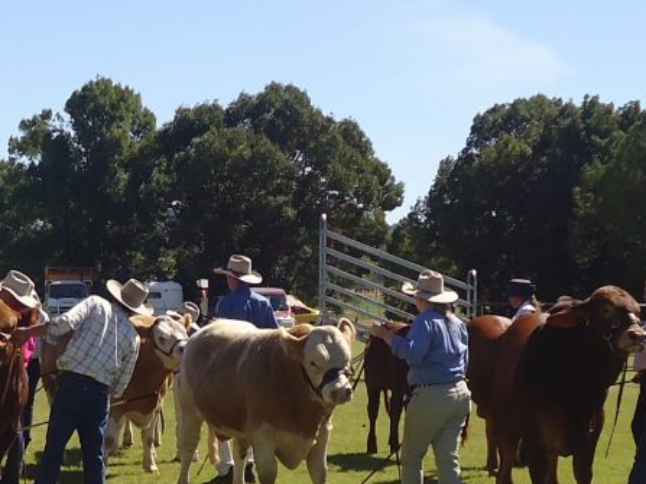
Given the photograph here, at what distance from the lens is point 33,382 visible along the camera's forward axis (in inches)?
436

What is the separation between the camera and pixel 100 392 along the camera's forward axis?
30.4 ft

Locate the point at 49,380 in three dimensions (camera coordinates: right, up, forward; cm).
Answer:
(-228, -116, 1164)

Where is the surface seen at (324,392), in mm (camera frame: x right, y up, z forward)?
(0, -975, 9223)

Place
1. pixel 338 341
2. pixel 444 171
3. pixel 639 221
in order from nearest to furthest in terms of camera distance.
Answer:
pixel 338 341, pixel 639 221, pixel 444 171

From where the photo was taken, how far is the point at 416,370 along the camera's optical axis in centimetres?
958

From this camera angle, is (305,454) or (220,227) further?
(220,227)

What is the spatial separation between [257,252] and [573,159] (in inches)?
507

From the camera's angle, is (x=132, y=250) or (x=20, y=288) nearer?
(x=20, y=288)

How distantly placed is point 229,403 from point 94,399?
153cm

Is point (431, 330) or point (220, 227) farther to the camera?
point (220, 227)

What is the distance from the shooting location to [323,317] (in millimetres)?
15182

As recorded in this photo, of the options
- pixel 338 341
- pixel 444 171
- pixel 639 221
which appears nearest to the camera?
pixel 338 341

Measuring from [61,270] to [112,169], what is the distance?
473 cm

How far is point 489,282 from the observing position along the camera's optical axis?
58.5 metres

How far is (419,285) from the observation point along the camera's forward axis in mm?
10113

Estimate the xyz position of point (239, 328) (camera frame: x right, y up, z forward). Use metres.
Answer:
(-0.67, -0.69, 11.26)

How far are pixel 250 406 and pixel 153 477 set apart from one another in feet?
8.65

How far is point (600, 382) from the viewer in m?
9.96

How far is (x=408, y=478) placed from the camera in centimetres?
980

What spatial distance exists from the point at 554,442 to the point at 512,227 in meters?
46.6

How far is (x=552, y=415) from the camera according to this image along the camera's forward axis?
10.1 meters

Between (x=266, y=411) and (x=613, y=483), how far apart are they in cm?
428
